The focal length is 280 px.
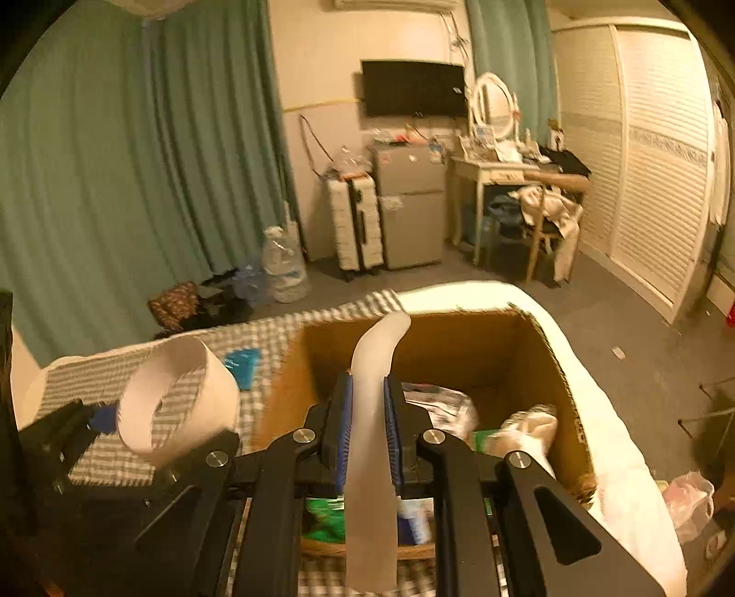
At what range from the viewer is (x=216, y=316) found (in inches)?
59.31

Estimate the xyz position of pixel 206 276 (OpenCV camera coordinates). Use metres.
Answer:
(-1.279, -0.249, 1.979)

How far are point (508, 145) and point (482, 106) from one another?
1.120 feet

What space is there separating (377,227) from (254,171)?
960 millimetres

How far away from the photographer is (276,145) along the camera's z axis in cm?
162.3

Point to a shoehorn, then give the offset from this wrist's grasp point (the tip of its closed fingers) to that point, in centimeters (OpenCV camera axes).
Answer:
(375,368), offset (0.2, -0.9, -0.3)

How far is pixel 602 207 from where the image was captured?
1.508 m

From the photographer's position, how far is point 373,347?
13.6cm

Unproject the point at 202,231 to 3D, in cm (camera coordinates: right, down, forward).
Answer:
(-123.4, -56.6, 180.1)

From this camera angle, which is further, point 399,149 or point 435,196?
point 435,196

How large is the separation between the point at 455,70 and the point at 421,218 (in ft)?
3.770

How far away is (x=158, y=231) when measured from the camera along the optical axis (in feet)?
4.683

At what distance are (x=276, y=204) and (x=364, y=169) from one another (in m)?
0.730

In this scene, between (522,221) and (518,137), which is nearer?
(522,221)

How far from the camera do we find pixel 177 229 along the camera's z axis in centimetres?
165.1

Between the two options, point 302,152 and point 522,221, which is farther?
point 302,152

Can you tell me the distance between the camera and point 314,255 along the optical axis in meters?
2.059

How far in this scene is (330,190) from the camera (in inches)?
57.46
